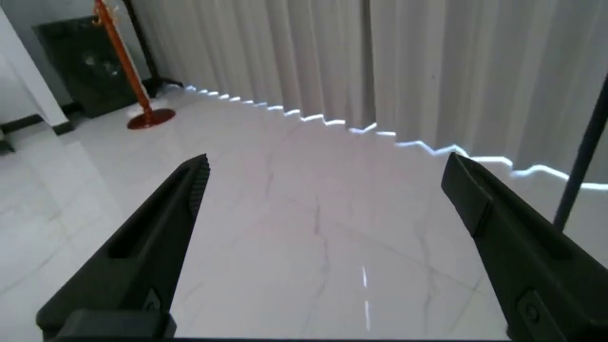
Query: From the camera's point of view, is point (521, 186) more than 0.8 m away?
Result: yes
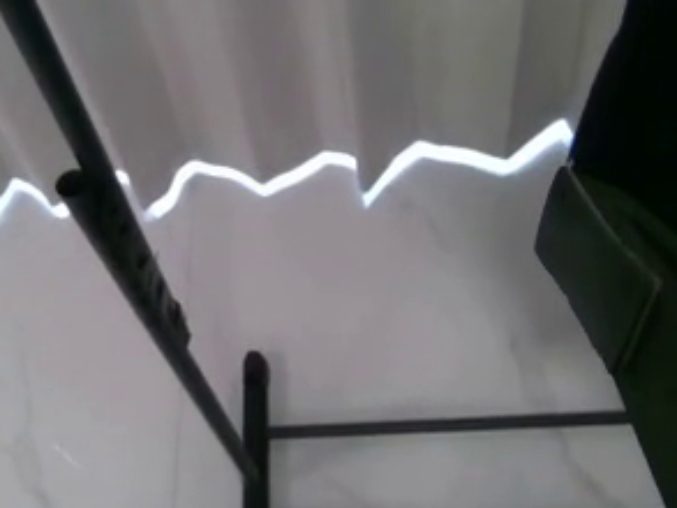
Query: From the camera's point of view, is point (93, 26) more than 0.78 m away?
Result: yes
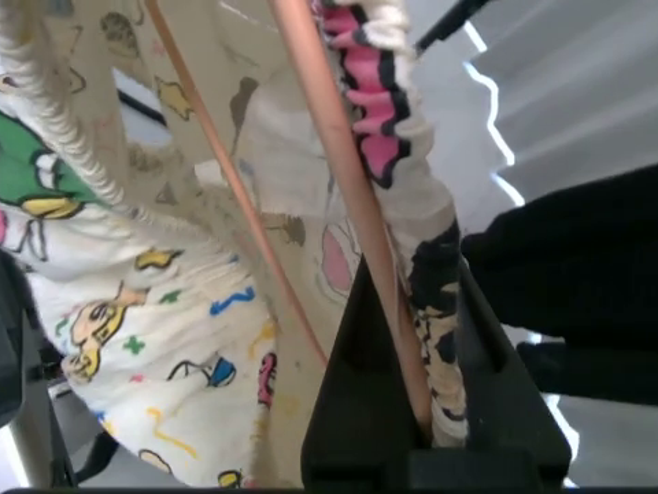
Query: From the camera's point of view, is point (428, 61) more than 2.8 m away?
Result: no
